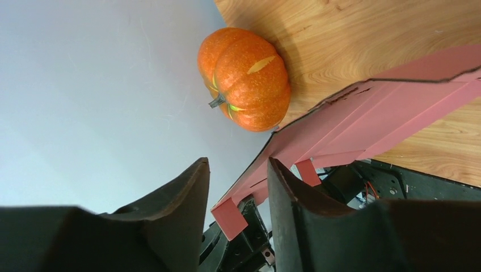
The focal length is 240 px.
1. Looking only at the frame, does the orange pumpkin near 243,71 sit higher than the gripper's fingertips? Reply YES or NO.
YES
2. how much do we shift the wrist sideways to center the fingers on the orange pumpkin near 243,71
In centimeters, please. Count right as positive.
+1.3
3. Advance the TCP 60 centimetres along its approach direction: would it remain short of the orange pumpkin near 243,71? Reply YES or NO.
NO
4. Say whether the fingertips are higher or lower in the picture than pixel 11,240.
higher
